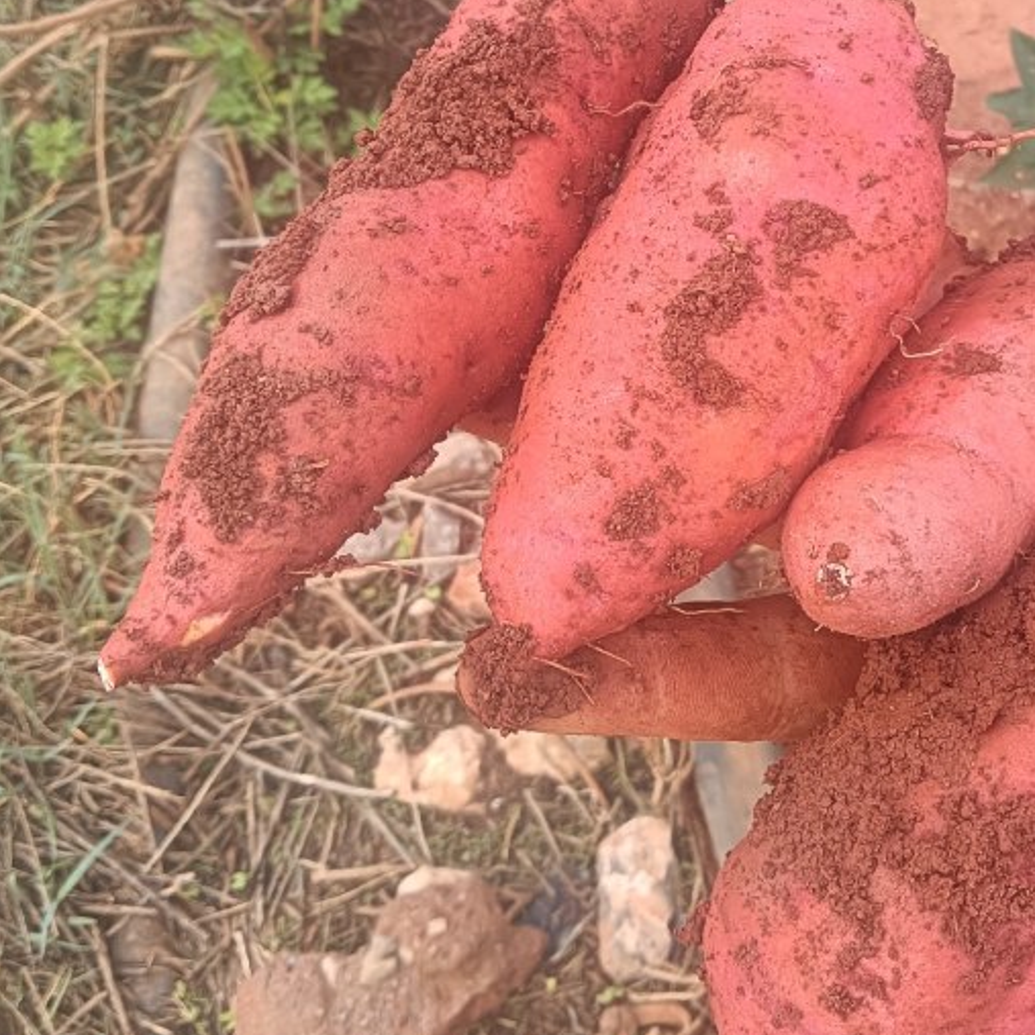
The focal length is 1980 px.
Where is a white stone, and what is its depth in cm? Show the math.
Pixel: (635, 897)
Opposite edges: (631, 980), (642, 815)
Apparent span = sqrt((642 - 631)^2 + (980 - 815)^2) = 165 px
Real span ≈ 5.7 cm
Depth = focal length * real span / apparent span = 1980 * 5.7 / 165 = 68.4 cm
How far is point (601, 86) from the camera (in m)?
0.480
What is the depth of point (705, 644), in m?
0.471
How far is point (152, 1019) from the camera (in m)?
0.653
